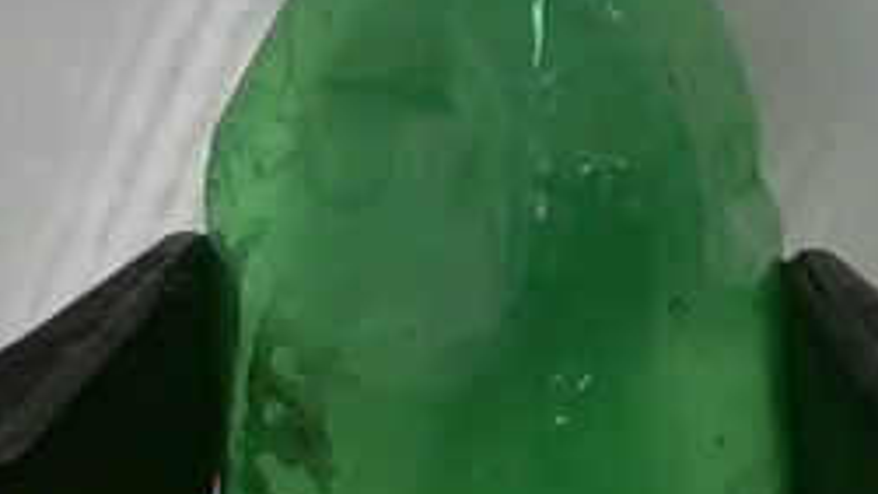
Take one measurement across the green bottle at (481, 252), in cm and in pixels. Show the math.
Physical size ≈ 5.6 cm
Endpoints: (226, 256), (778, 248)
Size in pixels = sqrt((778 - 226)^2 + (256 - 248)^2) = 552 px
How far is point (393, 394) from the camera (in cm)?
12.5
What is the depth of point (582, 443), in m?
0.124
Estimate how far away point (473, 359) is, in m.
0.123
